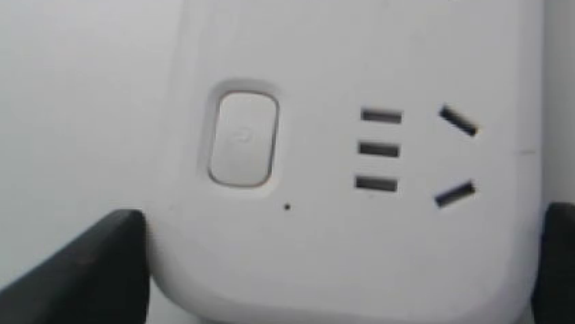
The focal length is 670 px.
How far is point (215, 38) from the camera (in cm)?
11.2
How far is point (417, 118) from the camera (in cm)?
10.8
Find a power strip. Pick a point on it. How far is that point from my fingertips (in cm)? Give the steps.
Where the fingertips would meet: pixel (345, 283), depth ~ 12.0 cm
Power strip: pixel (353, 153), depth ~ 10.6 cm
Forward = object depth - fingertip depth = 10.6 - 12.0 = -1.4 cm
Right of the fingertips ~ 0.1 cm
Down from the fingertips ~ -2.4 cm
Distance = sqrt(forward**2 + right**2 + down**2) = sqrt((-1.4)**2 + 0.1**2 + (-2.4)**2) = 2.8 cm
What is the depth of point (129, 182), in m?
0.145
